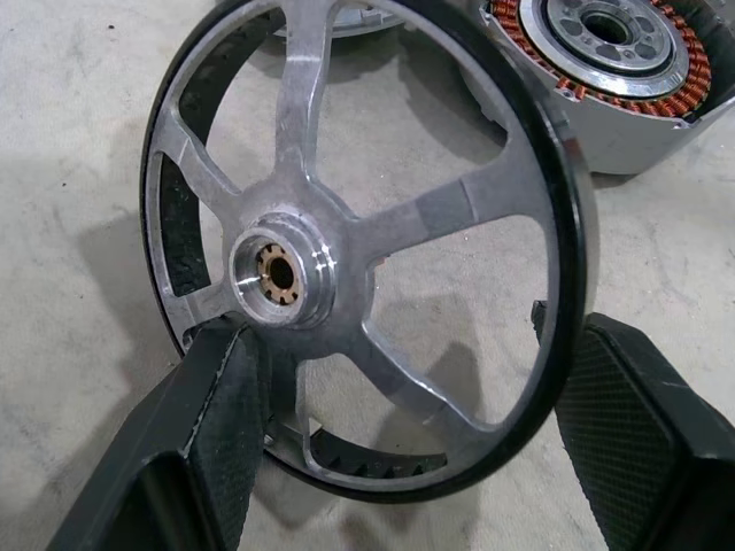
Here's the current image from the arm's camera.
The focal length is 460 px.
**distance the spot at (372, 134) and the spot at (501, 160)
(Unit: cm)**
I'd say 9.0 cm.

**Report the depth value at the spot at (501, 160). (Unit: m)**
0.062 m.

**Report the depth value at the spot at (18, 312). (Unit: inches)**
4.2 in, roughly.

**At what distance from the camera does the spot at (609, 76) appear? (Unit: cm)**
Estimated at 14.0 cm.

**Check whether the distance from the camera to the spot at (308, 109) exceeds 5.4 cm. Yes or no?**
yes

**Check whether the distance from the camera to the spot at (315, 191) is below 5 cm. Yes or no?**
no

